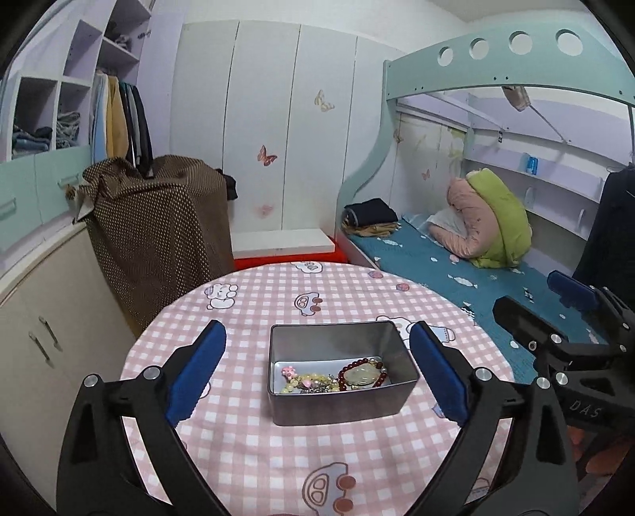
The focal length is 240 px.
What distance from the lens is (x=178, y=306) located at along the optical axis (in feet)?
1.204

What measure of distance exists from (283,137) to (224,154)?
383mm

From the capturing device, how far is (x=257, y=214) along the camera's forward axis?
1.542 metres

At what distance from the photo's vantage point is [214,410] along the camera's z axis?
0.211 m

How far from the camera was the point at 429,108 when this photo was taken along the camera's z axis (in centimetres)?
144.4

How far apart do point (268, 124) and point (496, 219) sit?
4.835 feet

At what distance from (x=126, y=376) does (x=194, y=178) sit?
0.769m

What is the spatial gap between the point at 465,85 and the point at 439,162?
3.387 ft

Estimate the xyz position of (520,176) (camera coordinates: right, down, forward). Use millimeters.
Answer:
(1426, -557, 1208)

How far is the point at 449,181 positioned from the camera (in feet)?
5.925

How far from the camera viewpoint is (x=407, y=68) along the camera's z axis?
1068 millimetres

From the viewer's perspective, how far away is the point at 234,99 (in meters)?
1.183

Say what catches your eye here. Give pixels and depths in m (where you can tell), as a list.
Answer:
- low cabinet (48, 318)
- dark red bead bracelet (358, 362)
- open grey metal tin (337, 409): 0.198 m
- pink checked cloth (278, 302): 0.410 m

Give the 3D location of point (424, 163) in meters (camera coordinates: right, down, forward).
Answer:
(0.826, -0.717, 1.678)

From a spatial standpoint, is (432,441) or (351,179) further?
(351,179)

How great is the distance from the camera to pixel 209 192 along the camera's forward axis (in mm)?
864

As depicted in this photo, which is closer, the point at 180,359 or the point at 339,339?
the point at 180,359
